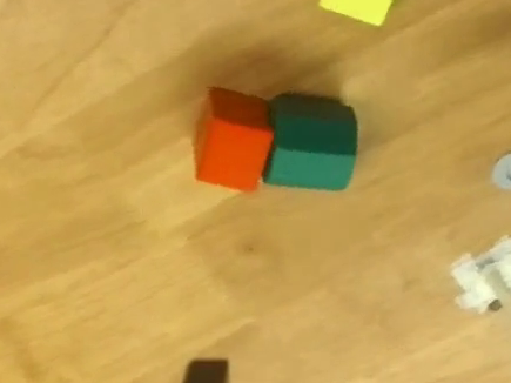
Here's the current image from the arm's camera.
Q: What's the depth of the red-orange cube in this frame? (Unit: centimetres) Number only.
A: 37.7
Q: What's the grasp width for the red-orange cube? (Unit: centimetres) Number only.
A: 3.3
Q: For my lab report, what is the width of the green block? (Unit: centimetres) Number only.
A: 3.7
